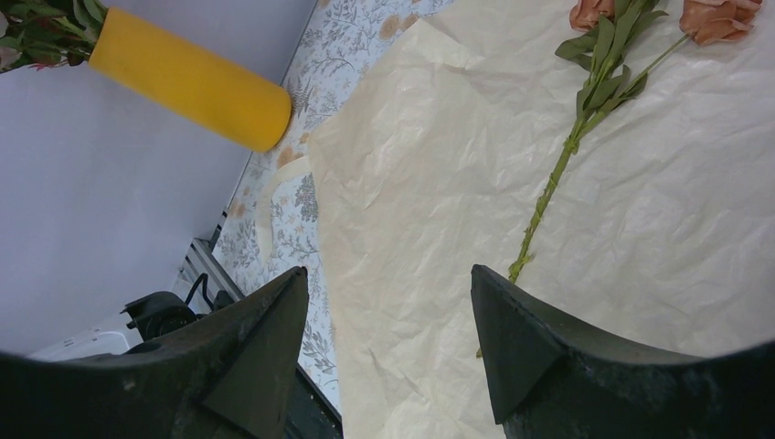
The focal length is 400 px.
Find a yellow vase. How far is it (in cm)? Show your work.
Position in the image: (208, 89)
Edges: (176, 111), (206, 51)
Size in pixels = √((206 − 176)² + (111 − 51)²) = 67 px
Actual size ≈ 10.0 cm
Depth = focal length × actual size / size in pixels = 400 × 10.0 / 67 = 59.7 cm
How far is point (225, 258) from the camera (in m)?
0.717
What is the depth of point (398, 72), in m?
0.473
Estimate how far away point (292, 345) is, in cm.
12.5
